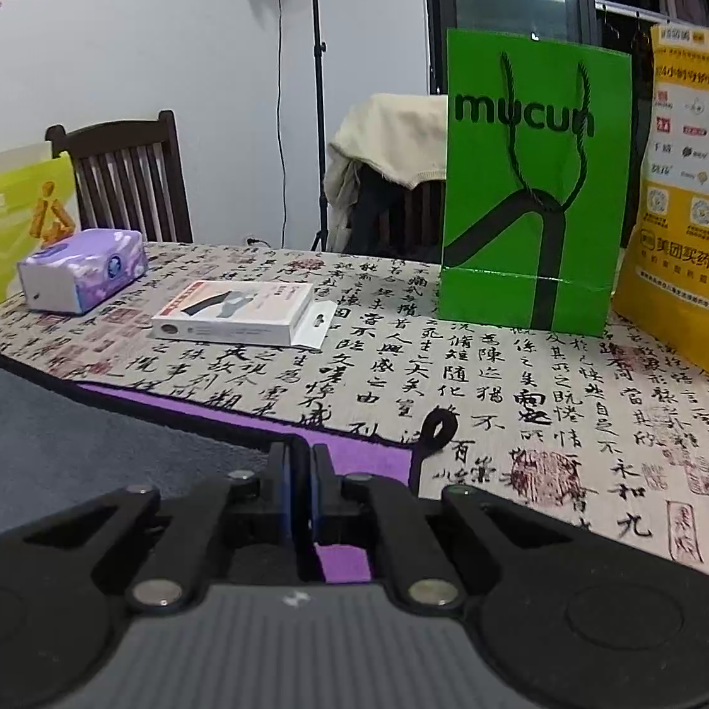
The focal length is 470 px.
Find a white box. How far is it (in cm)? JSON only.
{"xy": [281, 314], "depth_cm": 39.7}
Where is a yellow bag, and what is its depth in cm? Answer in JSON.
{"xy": [7, 209], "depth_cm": 50.8}
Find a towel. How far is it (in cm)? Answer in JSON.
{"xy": [396, 135], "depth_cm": 113.7}
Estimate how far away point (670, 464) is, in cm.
22.5
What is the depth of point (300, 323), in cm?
41.6
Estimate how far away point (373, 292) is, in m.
0.493
